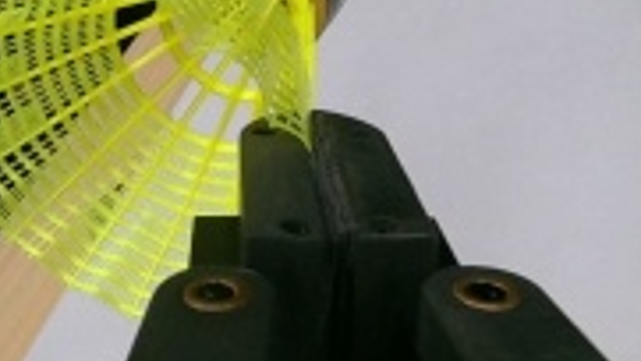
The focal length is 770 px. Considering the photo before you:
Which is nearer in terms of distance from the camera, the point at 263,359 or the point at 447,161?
the point at 263,359

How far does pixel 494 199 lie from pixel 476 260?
3.2 centimetres

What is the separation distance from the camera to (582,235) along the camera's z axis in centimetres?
33.3

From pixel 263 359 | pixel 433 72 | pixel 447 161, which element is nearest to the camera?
pixel 263 359

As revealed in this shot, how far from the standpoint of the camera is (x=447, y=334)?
0.230 ft

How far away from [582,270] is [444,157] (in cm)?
8.7

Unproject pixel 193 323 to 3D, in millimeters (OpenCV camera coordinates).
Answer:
(-12, 13, 70)

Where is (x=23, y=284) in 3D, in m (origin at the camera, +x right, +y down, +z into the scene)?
(-0.175, 0.061, 0.437)

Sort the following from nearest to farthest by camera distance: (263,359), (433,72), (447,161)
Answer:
1. (263,359)
2. (447,161)
3. (433,72)

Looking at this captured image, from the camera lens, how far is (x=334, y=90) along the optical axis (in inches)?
16.95

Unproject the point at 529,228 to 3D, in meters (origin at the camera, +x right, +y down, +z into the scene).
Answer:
(0.090, 0.021, 0.343)

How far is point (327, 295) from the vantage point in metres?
0.084

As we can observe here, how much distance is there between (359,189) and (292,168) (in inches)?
0.49

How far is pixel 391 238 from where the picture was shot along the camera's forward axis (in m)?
0.082

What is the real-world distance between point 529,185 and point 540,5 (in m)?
0.121

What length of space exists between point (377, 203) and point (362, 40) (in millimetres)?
368

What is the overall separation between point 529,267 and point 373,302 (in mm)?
262

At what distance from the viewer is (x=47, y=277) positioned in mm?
431

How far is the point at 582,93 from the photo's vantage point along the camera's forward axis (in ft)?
1.242

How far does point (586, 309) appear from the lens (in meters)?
0.312

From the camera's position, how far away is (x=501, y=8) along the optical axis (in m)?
0.430

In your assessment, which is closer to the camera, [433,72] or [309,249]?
[309,249]
